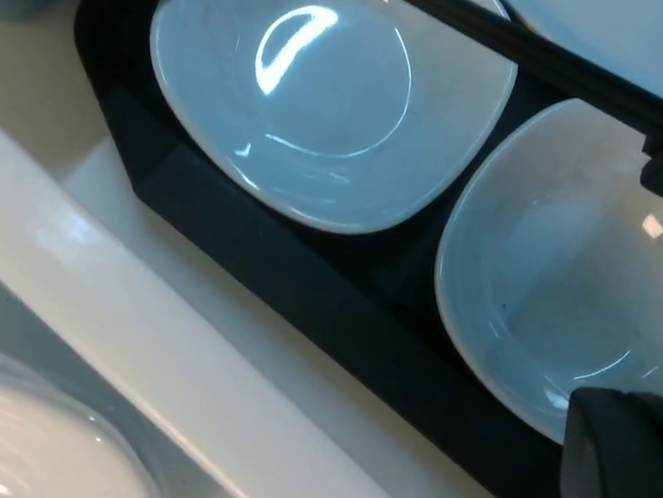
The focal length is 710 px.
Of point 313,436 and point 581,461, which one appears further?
point 313,436

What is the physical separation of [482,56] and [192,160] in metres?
0.121

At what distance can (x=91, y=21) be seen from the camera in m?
0.266

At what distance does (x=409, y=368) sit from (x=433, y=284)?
37mm

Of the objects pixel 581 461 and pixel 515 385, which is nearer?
pixel 581 461

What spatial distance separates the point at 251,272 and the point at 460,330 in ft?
0.259

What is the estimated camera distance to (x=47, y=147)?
269 millimetres

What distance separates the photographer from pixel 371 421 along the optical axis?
27.3cm

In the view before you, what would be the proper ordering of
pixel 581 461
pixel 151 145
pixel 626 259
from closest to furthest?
pixel 581 461
pixel 151 145
pixel 626 259

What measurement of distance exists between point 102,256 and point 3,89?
0.168 meters

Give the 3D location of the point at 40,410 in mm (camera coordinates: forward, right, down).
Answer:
(173, -69, 39)

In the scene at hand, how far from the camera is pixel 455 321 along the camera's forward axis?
25.8cm

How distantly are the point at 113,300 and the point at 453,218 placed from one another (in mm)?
159

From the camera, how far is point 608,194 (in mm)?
298

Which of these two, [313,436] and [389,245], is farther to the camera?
[389,245]

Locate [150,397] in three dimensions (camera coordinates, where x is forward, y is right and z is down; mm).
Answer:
(130, -33, 27)

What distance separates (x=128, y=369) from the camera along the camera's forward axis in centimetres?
13.1

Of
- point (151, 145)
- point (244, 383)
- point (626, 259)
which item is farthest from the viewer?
point (626, 259)

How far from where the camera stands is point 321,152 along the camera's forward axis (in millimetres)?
280

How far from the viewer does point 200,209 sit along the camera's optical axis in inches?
9.90

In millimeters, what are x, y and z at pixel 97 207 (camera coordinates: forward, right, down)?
(268, -87, -15)

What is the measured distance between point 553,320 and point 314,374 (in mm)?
101

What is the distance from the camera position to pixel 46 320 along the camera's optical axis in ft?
0.426
